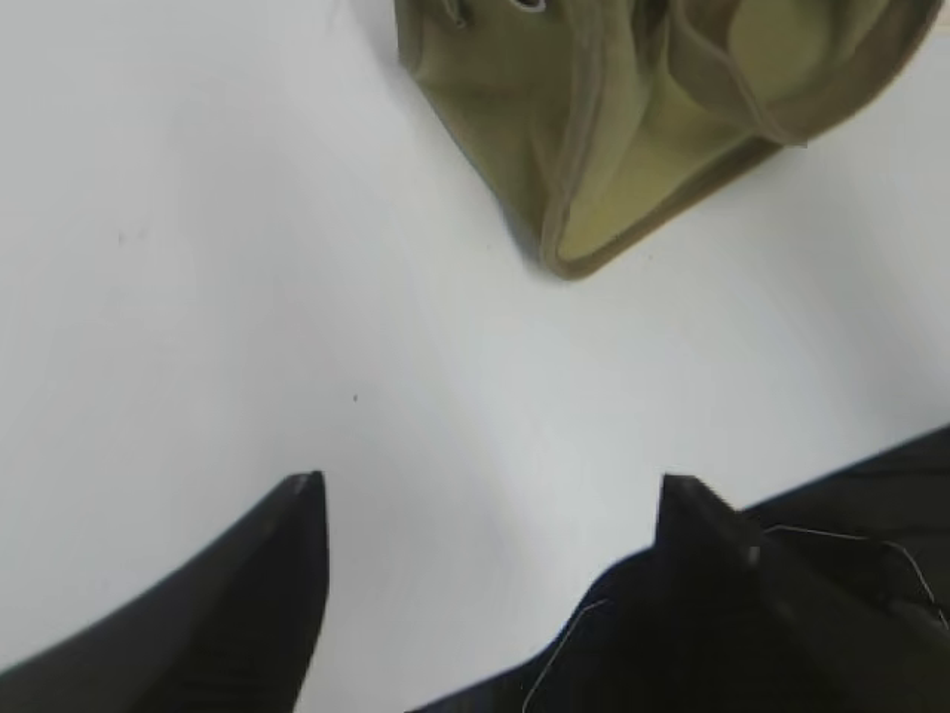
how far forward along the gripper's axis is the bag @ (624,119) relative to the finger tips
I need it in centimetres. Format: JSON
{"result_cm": 17.0}

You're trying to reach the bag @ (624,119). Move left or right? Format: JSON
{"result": "right"}

